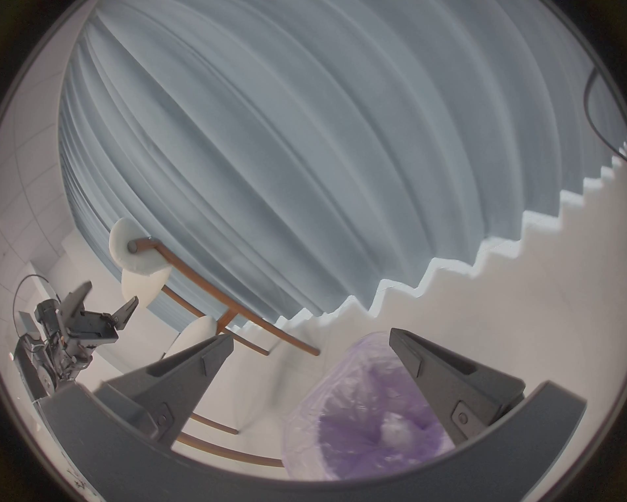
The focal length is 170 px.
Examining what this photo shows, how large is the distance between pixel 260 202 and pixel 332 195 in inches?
8.79

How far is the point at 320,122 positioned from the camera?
0.287m

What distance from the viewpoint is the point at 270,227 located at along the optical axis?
52.9cm

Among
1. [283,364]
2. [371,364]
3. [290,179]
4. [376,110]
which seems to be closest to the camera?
[371,364]

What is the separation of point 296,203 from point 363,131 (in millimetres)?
241

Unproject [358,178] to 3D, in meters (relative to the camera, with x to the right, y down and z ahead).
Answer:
(0.098, -0.156, 0.344)

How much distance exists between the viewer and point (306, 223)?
44.7 cm

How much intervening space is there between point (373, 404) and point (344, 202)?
0.464m

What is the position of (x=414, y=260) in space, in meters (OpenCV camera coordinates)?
(0.311, 0.030, 0.473)

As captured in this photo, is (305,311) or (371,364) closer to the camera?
(371,364)

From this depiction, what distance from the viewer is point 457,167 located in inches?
10.50

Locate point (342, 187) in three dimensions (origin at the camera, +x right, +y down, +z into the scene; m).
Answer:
(0.072, -0.157, 0.401)

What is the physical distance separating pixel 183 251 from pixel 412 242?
914 mm

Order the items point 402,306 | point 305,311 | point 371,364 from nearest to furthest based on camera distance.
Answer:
point 371,364 < point 402,306 < point 305,311

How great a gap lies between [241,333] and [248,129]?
4.132 feet

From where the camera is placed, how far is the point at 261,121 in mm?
377

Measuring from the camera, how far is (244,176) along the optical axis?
37.2 cm

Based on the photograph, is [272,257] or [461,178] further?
[272,257]

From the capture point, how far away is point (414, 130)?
0.274m

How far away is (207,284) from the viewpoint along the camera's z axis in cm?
41.6

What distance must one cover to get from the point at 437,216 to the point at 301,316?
29.41 inches

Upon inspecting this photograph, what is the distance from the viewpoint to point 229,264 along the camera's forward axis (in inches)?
26.31

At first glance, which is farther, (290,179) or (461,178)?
(290,179)
